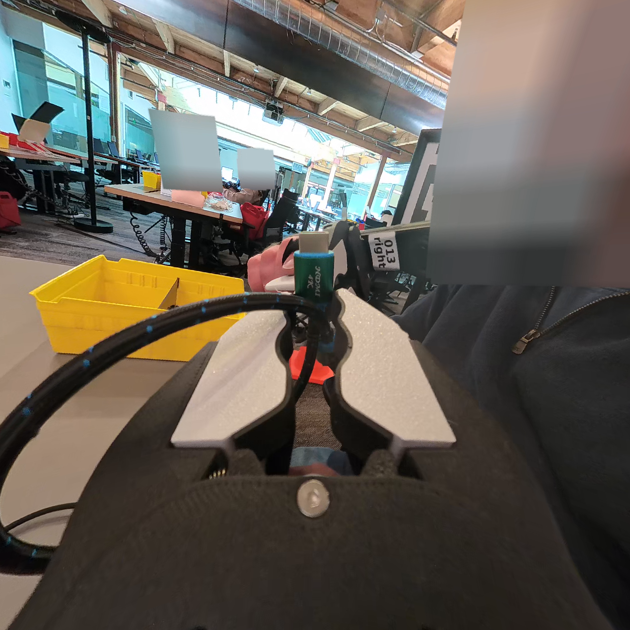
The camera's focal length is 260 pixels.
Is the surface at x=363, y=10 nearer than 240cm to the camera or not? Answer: nope
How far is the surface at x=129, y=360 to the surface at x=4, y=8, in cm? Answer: 809.1cm
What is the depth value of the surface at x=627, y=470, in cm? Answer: 17.4cm
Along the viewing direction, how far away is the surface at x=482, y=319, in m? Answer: 0.331m
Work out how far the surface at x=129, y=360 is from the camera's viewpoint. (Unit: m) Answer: 0.434m
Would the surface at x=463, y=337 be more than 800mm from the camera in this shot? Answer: nope
